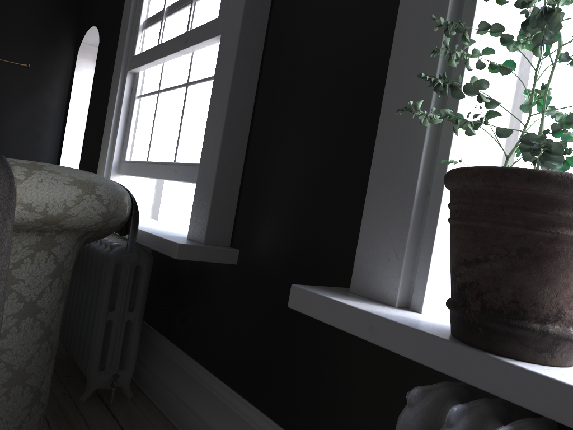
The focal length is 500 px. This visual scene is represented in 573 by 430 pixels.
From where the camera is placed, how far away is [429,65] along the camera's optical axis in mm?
1310

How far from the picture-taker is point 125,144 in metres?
3.48

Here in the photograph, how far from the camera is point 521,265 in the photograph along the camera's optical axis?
0.89 m

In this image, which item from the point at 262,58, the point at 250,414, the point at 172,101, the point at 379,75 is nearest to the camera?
the point at 379,75

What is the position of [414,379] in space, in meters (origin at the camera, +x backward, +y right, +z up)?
(-1.39, 0.36, -0.43)

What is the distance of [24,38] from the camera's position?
16.6ft

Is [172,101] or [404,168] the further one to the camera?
[172,101]

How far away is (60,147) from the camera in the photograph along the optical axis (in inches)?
212

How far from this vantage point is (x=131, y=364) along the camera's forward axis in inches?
102

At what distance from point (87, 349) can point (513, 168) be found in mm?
2307

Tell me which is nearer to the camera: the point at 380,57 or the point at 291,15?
the point at 380,57

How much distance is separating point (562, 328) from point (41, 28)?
568 centimetres

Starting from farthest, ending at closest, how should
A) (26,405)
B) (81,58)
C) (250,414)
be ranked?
(81,58), (250,414), (26,405)

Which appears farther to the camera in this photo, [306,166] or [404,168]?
[306,166]

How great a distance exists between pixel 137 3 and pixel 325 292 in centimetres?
297

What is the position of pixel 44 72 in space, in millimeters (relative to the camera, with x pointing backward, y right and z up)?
(-5209, -2541, 1599)

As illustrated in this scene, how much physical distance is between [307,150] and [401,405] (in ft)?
3.19

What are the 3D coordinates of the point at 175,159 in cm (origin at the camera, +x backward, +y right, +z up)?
(-280, -63, 37)

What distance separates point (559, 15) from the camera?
32.9 inches

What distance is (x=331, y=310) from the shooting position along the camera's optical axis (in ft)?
4.14

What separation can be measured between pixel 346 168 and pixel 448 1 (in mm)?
617

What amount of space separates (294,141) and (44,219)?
3.16ft

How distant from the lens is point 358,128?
1.70 metres
